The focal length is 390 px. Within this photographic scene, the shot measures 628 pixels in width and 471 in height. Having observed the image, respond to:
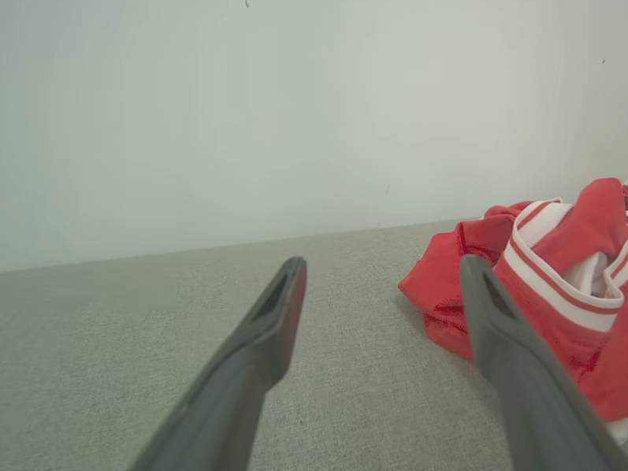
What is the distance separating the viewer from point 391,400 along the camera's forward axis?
0.22m

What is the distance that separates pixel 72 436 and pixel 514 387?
0.24m

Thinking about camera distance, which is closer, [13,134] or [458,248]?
[458,248]

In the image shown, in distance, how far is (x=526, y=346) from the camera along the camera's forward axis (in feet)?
0.22

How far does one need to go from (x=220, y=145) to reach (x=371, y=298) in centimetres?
33.9

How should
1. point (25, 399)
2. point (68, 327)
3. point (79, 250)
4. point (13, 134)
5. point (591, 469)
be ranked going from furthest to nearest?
point (79, 250) > point (13, 134) > point (68, 327) > point (25, 399) > point (591, 469)

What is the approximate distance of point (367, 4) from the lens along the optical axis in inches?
19.88

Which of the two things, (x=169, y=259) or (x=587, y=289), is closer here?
(x=587, y=289)

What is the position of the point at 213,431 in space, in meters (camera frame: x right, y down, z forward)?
(-0.017, 0.033, 0.064)

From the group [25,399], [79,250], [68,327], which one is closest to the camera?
[25,399]

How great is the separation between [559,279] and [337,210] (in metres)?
0.45

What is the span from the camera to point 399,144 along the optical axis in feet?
1.92

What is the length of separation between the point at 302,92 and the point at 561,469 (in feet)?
1.78

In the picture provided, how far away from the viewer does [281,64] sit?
521 millimetres

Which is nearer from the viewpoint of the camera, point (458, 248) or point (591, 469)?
point (591, 469)

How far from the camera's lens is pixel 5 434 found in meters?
0.23

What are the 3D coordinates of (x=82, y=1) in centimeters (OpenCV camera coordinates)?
(-25.7, -26.2, 46.8)

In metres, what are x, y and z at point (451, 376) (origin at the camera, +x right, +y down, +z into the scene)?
(0.090, 0.094, 0.234)

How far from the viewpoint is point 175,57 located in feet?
1.65

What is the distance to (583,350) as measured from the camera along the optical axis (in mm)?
165

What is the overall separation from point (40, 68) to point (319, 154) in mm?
342

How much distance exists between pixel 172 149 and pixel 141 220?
0.11 meters

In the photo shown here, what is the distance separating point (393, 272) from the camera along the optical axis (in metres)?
0.36
